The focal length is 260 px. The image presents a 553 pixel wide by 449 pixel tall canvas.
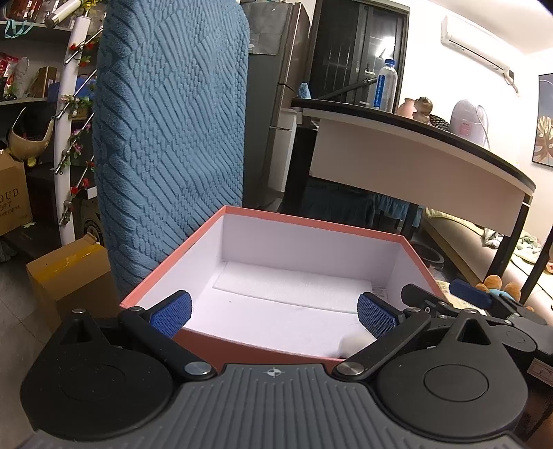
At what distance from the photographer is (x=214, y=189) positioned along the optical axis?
407 mm

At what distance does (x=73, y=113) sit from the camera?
0.530 metres

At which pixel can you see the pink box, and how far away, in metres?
[207, 238], 0.392 metres

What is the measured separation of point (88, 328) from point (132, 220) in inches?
6.28

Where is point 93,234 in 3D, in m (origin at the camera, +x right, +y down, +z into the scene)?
(-0.812, 0.008, 0.965)

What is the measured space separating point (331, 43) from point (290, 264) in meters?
2.408

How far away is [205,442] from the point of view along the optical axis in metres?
0.036

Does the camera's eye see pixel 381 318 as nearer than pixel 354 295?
Yes

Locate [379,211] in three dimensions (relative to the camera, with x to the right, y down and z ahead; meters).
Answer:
(0.819, -0.161, 1.897)

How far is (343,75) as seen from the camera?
6.711 ft

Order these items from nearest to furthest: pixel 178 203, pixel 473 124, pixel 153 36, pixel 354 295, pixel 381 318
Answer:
pixel 381 318 < pixel 153 36 < pixel 178 203 < pixel 354 295 < pixel 473 124

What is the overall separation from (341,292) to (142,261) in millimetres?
330

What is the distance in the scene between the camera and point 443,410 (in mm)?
38

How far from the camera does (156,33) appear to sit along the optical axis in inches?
7.00

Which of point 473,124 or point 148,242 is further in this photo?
point 473,124

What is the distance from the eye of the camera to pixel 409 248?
15.36 inches

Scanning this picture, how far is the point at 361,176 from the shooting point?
23.59 inches

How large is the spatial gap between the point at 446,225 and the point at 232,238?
5.746 ft
